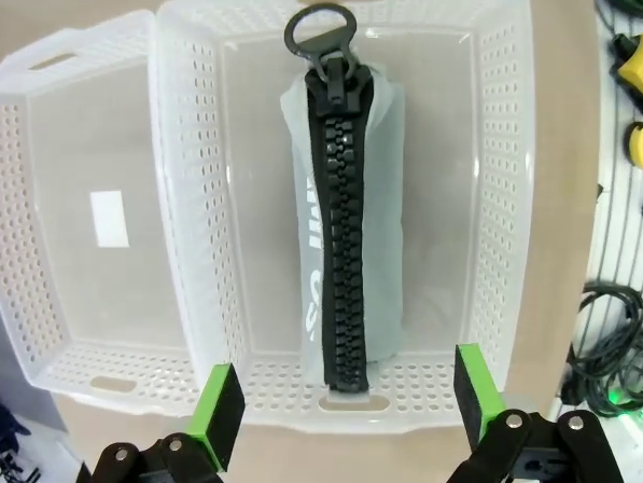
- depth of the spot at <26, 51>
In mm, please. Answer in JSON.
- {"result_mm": 199}
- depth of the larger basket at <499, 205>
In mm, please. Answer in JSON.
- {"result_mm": 239}
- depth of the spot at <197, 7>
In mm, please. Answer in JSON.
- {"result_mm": 194}
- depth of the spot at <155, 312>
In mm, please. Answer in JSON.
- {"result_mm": 333}
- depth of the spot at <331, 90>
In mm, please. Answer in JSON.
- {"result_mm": 187}
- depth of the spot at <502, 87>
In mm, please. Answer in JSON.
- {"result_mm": 214}
